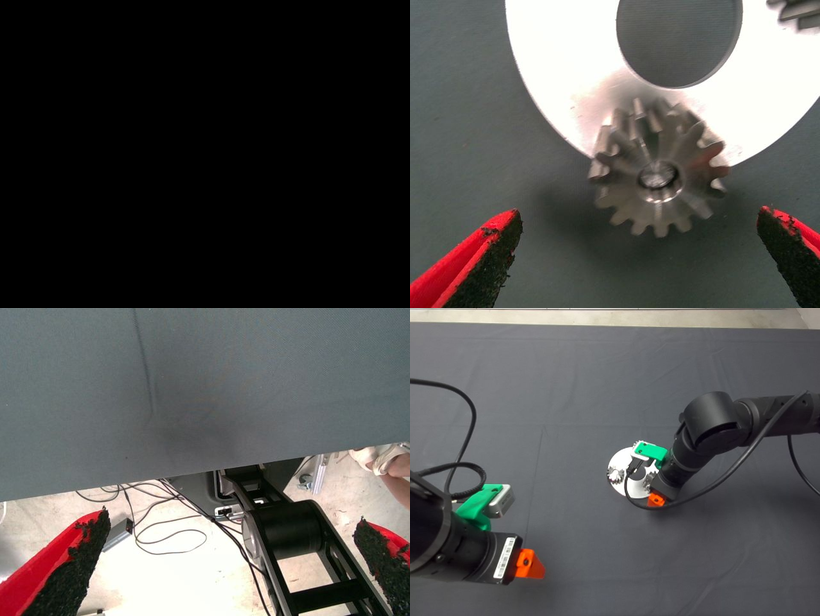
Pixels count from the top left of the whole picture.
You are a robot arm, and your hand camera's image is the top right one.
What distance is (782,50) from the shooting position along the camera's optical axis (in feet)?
0.336

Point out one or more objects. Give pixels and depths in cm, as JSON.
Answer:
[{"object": "round silver plate", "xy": [563, 71], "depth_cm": 10.7}]

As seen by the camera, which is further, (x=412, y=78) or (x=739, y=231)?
(x=739, y=231)

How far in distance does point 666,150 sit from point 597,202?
0.109 feet

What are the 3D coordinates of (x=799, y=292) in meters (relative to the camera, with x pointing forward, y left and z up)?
(0.075, -0.056, -0.044)

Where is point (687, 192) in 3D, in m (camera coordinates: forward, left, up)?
(0.094, -0.026, -0.016)

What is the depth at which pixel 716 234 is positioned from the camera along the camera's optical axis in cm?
14.9

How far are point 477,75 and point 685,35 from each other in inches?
3.81

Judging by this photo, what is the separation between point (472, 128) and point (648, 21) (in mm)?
100

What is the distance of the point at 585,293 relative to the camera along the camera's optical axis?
165 millimetres

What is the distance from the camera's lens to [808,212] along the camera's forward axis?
0.143 meters

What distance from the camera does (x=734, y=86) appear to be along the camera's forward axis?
10.8 centimetres

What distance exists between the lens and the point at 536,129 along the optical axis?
4.85 inches

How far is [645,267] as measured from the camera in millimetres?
157

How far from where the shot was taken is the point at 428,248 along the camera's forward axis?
0.151 metres

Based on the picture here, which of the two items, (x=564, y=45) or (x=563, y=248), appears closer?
(x=564, y=45)

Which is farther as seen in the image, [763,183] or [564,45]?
[763,183]

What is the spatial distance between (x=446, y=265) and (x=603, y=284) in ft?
0.389
